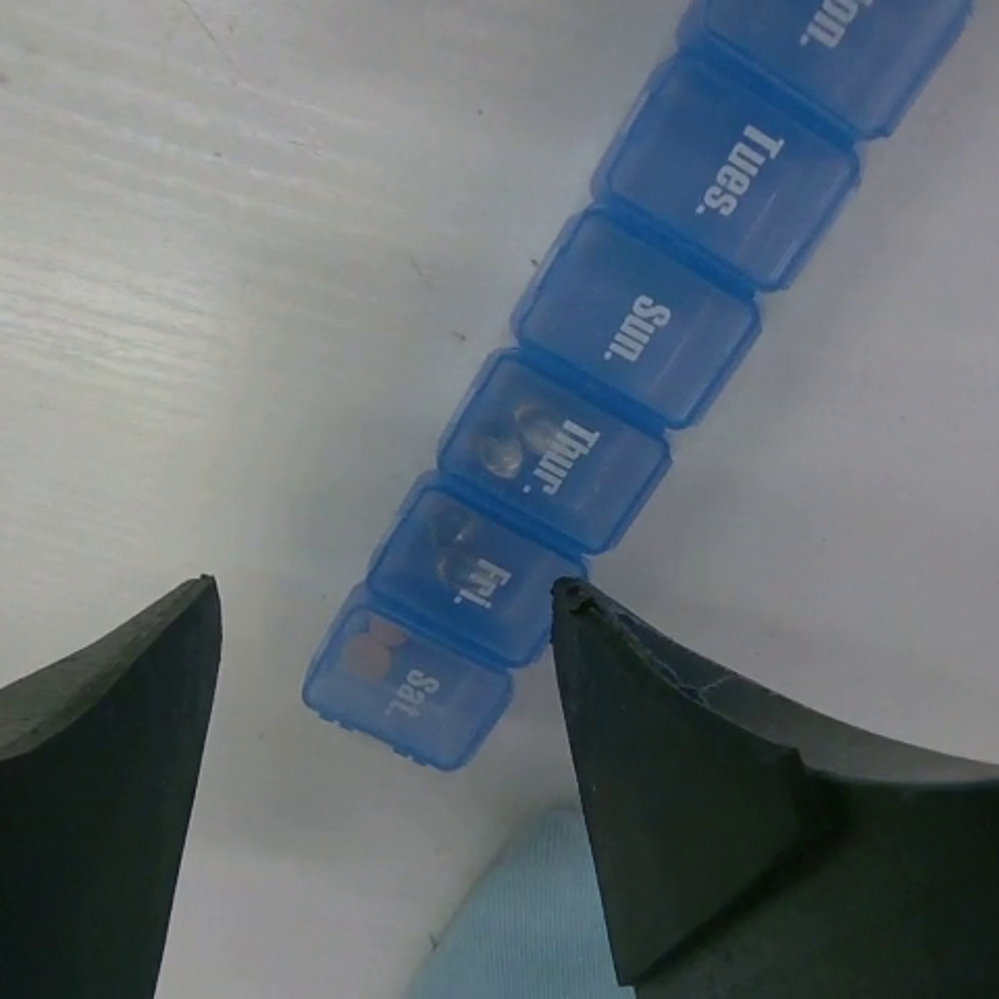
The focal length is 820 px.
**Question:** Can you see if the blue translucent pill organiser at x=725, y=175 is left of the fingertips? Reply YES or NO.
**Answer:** NO

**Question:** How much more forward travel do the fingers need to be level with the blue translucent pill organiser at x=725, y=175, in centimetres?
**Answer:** about 4.6 centimetres

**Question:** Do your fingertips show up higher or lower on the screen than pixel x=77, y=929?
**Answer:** higher

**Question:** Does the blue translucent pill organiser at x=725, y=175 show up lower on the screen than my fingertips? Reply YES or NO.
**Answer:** NO

